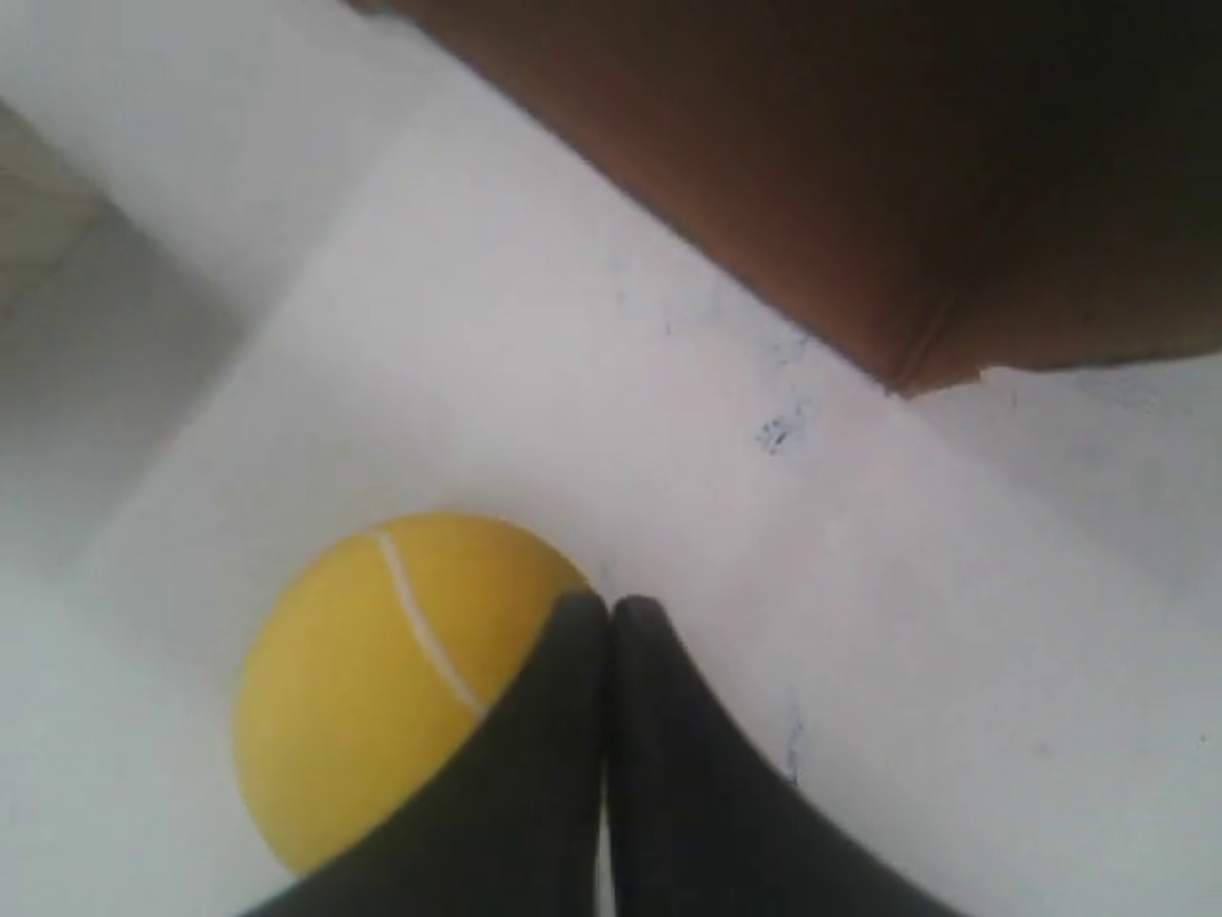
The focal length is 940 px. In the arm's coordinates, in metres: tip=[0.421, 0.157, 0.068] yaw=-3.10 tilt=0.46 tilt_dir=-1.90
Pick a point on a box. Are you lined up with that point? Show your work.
Box: pixel (965, 186)
Spot straight below the gripper: (539, 606)
Offset right in the image ≈ 0.090 m
Offset up in the image ≈ 0.090 m
Image right, in the arm's axes = (cos(yaw), sin(yaw)) = (cos(-3.10), sin(-3.10)) = (-0.999, -0.042)
Image up, in the arm's axes = (-sin(yaw), cos(yaw)) = (0.042, -0.999)
Move = offset right · image right + offset up · image up = 0.090 · (-0.999, -0.042) + 0.090 · (0.042, -0.999) = (-0.086, -0.094) m
Goal = tip + move = (0.421, 0.157) + (-0.086, -0.094) = (0.335, 0.063) m
Length of the move = √((-0.086)² + (-0.094)²) = 0.127 m
Lined up (within 0.02 m)? 0.127 ≥ 0.02, so no
